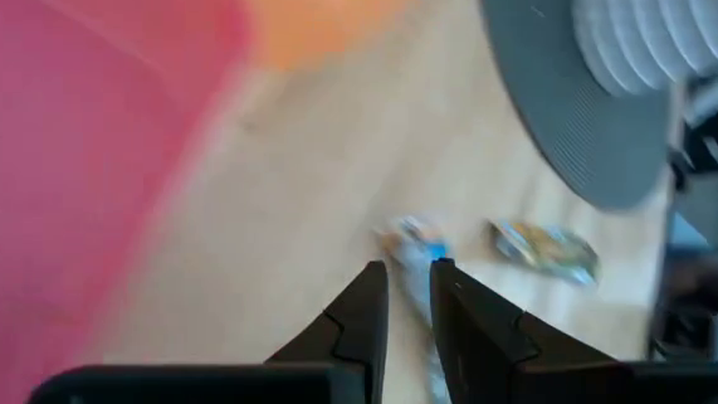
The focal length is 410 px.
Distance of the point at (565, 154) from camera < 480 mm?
yes
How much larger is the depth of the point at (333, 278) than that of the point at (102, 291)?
I'd say 54 mm.
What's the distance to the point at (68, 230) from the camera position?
It's about 145 mm away.
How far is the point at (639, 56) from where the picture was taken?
It's roughly 351 mm from the lens.
